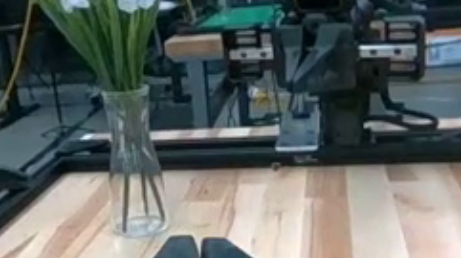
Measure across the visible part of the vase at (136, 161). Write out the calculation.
Actual size ≈ 4.8 cm
Endpoints: (109, 164), (157, 160)
Size in the image = sqrt((157 - 109)^2 + (164 - 160)^2) = 48 px
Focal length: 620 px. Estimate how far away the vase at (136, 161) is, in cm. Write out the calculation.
Distance = focal length * actual size / size in the image = 620 * 4.8 / 48 = 62.0 cm
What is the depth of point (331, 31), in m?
0.553
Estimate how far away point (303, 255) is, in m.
0.532
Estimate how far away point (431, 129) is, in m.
0.749
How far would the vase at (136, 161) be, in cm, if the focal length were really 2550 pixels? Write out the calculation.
Distance = focal length * actual size / size in the image = 2550 * 4.8 / 48 = 255.0 cm
